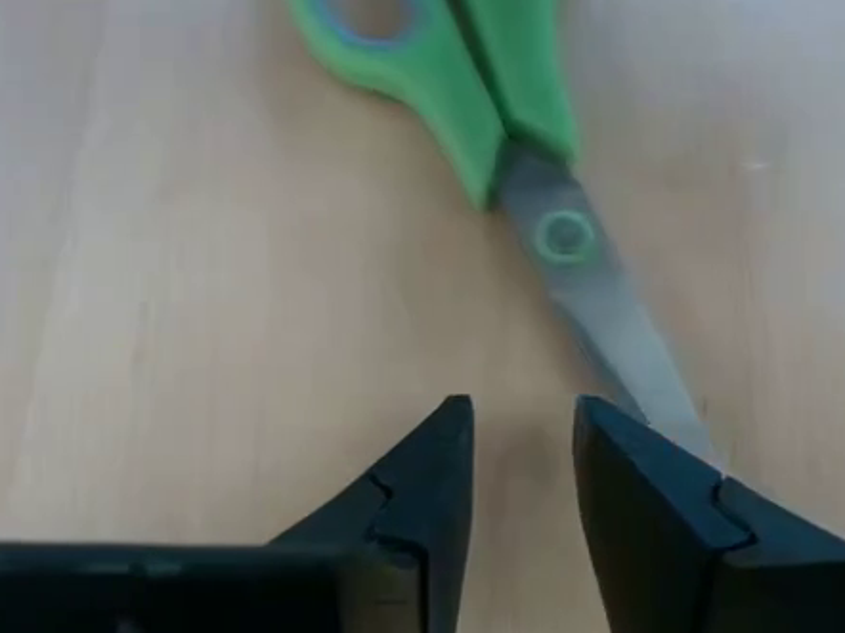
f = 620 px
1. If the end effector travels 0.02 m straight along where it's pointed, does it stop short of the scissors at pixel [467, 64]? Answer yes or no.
yes
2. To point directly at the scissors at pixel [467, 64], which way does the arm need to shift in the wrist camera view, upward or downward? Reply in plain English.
The answer is up.
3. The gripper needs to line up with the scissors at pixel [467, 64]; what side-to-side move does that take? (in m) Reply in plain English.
Maybe 0.011 m to the left.
